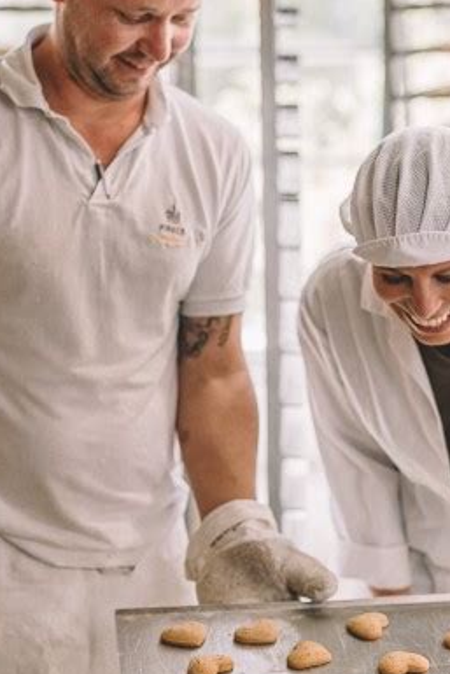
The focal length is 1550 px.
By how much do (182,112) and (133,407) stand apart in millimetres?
489

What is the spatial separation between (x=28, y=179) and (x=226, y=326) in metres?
0.41

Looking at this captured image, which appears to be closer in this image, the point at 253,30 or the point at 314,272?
the point at 314,272

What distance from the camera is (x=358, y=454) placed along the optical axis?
8.15 ft

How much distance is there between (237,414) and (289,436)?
119 cm

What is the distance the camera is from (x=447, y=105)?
5196 mm

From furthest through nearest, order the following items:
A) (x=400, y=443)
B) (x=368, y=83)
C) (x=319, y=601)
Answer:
(x=368, y=83) > (x=400, y=443) > (x=319, y=601)

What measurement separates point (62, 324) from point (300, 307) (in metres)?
0.39

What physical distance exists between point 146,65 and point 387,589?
921 millimetres

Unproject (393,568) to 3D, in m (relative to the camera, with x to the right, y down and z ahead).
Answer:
(0.27, 0.37, 2.49)

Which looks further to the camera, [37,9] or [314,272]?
[37,9]

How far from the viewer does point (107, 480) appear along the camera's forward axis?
8.22ft

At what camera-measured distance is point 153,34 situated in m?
2.26

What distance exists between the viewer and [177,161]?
8.25 feet

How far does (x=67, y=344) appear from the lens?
2414mm

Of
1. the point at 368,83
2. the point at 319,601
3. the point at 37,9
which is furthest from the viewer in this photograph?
the point at 368,83

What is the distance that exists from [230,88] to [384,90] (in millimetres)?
1731

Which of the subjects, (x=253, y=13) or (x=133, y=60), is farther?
(x=253, y=13)

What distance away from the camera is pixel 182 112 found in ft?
8.36

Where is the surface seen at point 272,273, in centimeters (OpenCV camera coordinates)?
(11, -14, 356)

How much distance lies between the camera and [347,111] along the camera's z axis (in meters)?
5.41

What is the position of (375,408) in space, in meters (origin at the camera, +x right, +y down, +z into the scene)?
(0.24, 0.11, 2.44)

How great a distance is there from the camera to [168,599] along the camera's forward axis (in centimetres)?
260
